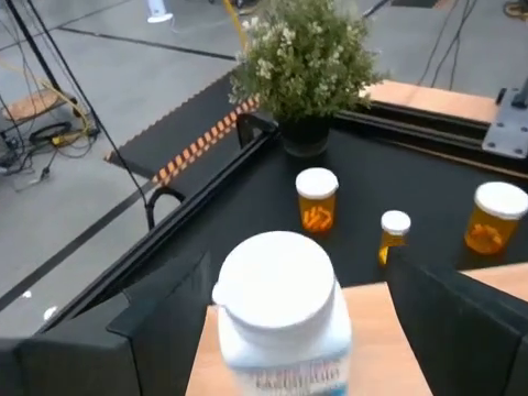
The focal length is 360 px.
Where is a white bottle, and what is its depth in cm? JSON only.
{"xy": [276, 295], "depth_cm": 11.3}
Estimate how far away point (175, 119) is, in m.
2.305
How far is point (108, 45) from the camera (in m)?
3.518
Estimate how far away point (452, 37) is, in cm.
271.4
